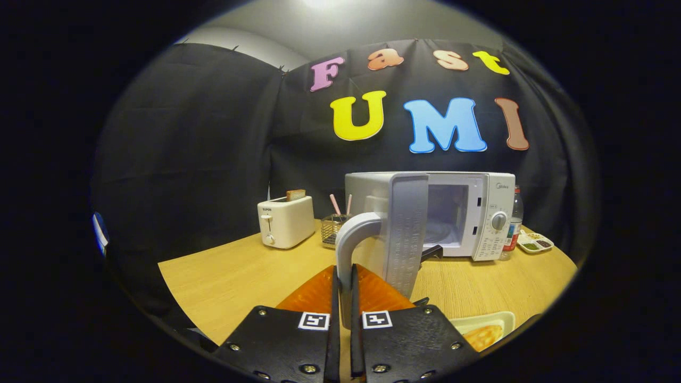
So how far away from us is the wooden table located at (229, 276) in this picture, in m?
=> 0.33 m
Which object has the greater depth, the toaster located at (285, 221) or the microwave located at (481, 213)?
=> the toaster
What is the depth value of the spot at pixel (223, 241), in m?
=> 0.74 m
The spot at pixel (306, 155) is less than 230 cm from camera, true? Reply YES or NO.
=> YES
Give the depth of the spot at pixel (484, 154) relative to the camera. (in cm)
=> 53 cm
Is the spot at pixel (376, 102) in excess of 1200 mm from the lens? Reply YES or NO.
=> NO
